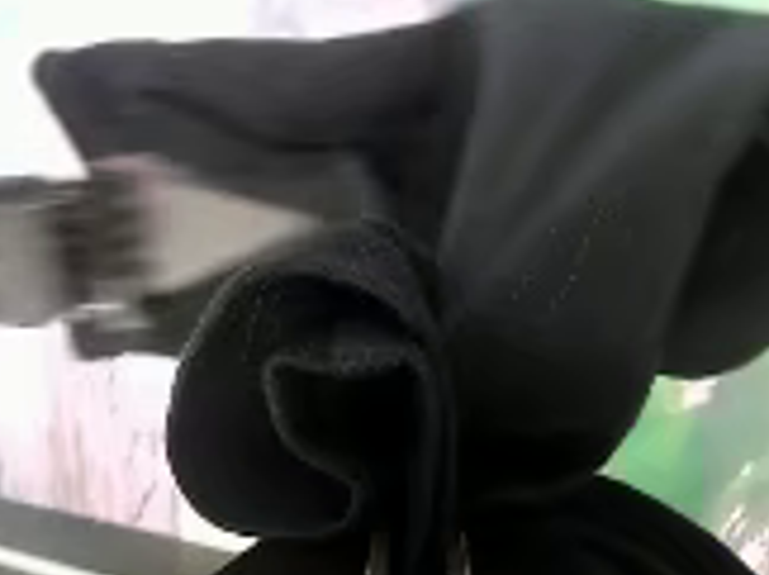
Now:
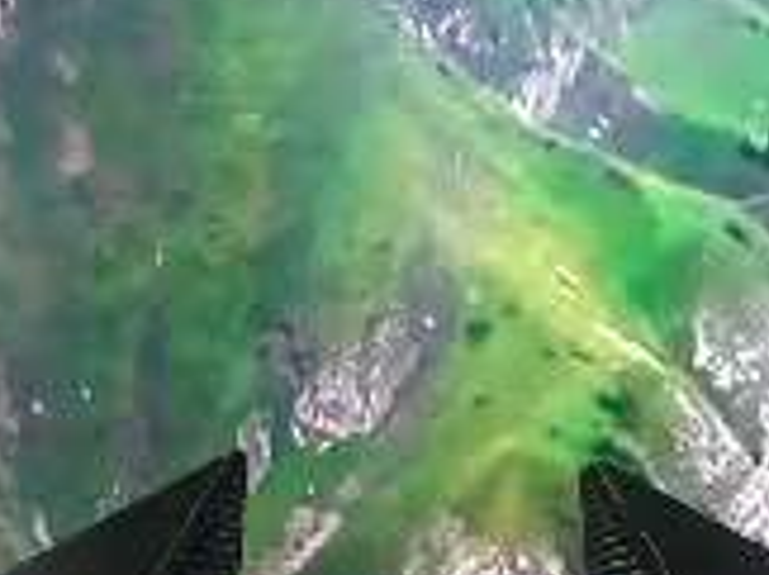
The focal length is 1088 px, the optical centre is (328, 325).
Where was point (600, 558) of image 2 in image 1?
on the gripper
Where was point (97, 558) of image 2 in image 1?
on the gripper
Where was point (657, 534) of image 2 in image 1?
on the gripper
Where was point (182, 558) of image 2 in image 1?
on the gripper
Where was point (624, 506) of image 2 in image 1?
on the gripper
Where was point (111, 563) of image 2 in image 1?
on the gripper
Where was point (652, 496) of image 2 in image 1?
on the gripper
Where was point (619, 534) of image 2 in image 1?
on the gripper
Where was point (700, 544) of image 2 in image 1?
on the gripper
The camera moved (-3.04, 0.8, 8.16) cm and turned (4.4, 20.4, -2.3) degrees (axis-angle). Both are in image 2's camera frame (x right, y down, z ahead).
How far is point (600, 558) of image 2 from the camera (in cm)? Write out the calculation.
Match in image 1: it moves with the camera, so can't triangulate
Depth: about 15.3 cm
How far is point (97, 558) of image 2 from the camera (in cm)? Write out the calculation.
Match in image 1: it moves with the camera, so can't triangulate
Depth: about 12.2 cm
